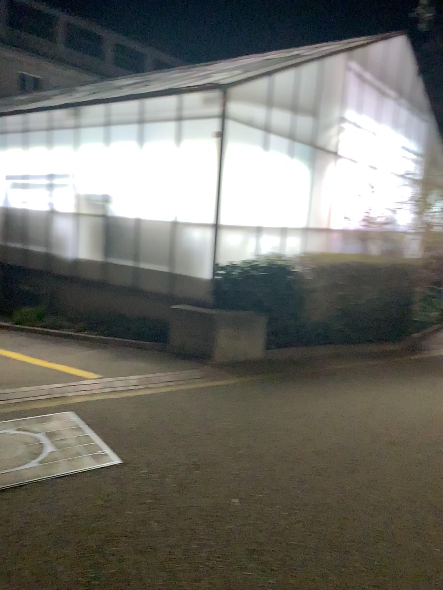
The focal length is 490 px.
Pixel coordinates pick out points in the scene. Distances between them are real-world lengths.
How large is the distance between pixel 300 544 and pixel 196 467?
103cm

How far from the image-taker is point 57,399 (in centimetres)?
445

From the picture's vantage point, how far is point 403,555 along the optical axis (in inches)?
108

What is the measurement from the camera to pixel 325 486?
3.44 meters

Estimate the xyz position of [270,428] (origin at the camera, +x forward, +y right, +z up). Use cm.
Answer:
(441, 44, -126)

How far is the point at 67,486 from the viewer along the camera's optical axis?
3150 mm

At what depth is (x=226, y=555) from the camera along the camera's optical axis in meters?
2.61

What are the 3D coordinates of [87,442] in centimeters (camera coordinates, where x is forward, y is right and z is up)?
(376, -102, -118)

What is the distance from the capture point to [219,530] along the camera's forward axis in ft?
9.28

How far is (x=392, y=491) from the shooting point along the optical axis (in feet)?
11.3

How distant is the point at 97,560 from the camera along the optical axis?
2488 mm

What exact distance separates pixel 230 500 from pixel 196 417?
4.61ft

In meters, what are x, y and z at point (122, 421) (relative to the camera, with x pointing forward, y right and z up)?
(4.23, -0.85, -1.15)

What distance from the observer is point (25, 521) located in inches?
109
